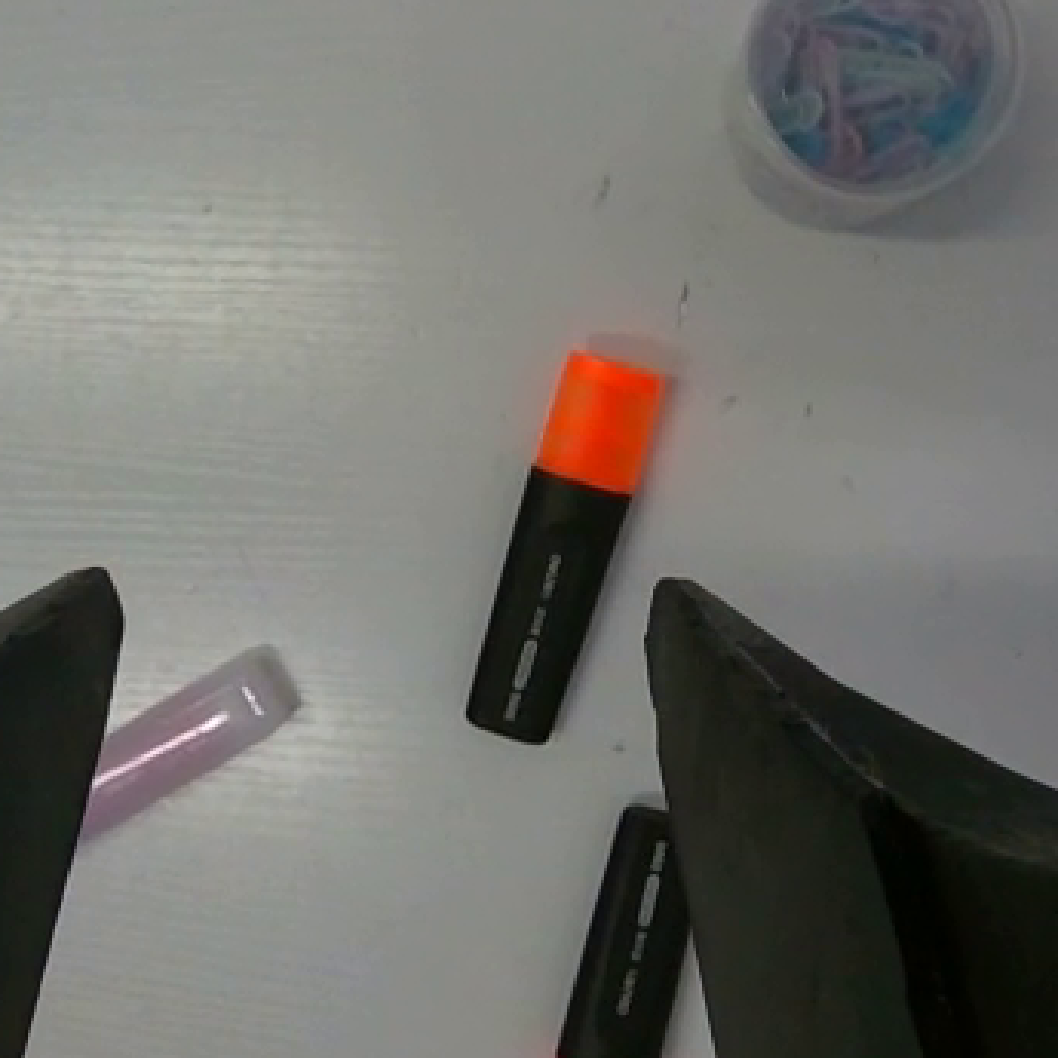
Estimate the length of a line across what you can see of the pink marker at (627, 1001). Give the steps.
True size ≈ 2.6 cm
Edges: (575, 988), (670, 1013)
Size in pixels = sqrt((670 - 575)^2 + (1013 - 988)^2) = 98 px
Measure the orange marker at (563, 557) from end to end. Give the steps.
True size ≈ 10.5 cm
Edges: (512, 737), (620, 360)
Size in pixels = sqrt((620 - 512)^2 + (737 - 360)^2) = 392 px
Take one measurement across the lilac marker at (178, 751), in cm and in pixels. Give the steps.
True size ≈ 2.5 cm
Edges: (150, 706), (195, 779)
Size in pixels = sqrt((195 - 150)^2 + (779 - 706)^2) = 86 px
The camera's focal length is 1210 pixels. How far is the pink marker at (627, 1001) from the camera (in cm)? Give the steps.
Distance = focal length * true size / size in pixels = 1210 * 2.6 / 98 = 32.1 cm
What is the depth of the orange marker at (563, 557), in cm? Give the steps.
Distance = focal length * true size / size in pixels = 1210 * 10.5 / 392 = 32.4 cm
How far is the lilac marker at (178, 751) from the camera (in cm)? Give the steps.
Distance = focal length * true size / size in pixels = 1210 * 2.5 / 86 = 35.2 cm
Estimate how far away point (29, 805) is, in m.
0.116
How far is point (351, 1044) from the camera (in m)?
0.350
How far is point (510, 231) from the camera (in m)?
0.328
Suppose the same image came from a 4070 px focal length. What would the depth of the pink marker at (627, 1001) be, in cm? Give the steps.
Distance = focal length * true size / size in pixels = 4070 * 2.6 / 98 = 108.0 cm
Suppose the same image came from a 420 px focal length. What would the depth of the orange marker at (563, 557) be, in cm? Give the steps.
Distance = focal length * true size / size in pixels = 420 * 10.5 / 392 = 11.2 cm
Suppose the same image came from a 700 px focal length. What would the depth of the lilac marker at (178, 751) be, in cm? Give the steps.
Distance = focal length * true size / size in pixels = 700 * 2.5 / 86 = 20.3 cm
